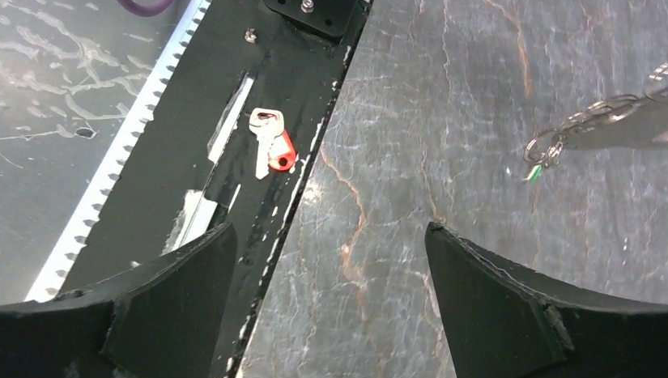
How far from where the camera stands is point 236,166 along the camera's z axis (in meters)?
0.25

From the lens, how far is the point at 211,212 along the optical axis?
9.39 inches

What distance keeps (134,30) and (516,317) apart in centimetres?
29.0

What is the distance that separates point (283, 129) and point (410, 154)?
0.337 feet

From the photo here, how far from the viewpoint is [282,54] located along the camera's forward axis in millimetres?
273

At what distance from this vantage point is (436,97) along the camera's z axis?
0.30 m

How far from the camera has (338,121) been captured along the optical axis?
27.5 centimetres

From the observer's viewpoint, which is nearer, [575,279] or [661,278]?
[575,279]

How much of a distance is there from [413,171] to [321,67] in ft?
0.36

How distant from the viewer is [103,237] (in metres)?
0.22

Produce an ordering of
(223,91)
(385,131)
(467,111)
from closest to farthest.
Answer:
(223,91) < (385,131) < (467,111)

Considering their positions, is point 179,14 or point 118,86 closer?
point 118,86

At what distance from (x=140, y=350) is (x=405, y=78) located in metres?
0.28

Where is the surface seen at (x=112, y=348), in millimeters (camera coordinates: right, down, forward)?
(-43, 31, 68)

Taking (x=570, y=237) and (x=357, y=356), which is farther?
(x=570, y=237)

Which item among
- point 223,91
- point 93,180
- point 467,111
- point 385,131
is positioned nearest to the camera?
point 93,180

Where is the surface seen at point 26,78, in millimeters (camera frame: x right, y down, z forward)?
(-201, -72, 227)

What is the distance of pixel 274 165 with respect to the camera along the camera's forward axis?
0.832 ft

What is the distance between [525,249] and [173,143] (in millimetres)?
285

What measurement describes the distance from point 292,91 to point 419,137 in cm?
10.9

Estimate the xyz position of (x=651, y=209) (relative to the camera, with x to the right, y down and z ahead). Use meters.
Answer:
(0.302, 0.019, 0.330)

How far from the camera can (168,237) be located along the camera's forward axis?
22.7 centimetres

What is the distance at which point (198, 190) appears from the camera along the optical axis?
237 millimetres
